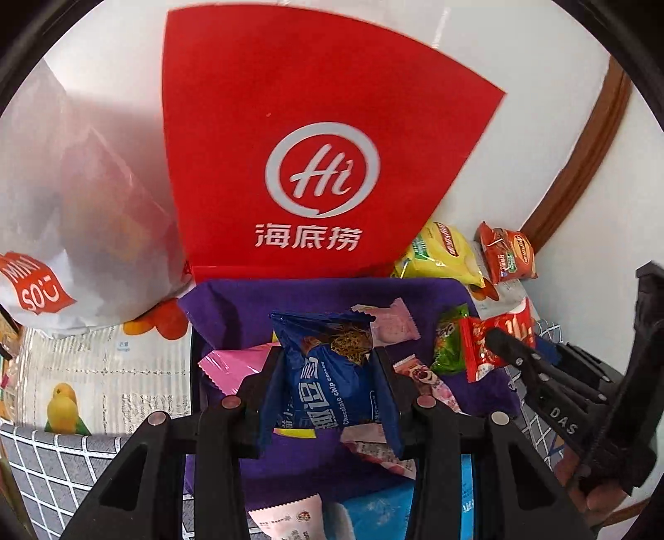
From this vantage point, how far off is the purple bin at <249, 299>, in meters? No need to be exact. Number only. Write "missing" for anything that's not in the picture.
0.25
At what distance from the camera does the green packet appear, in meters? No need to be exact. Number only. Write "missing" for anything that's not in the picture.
0.25
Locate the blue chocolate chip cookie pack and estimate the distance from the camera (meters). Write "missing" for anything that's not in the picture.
<332, 366>, 0.10 metres
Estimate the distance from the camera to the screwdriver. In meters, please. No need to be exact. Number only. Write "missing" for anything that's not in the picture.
missing
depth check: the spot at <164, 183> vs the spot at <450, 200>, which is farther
spot at <450, 200>
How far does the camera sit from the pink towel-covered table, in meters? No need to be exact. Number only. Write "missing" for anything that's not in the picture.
missing
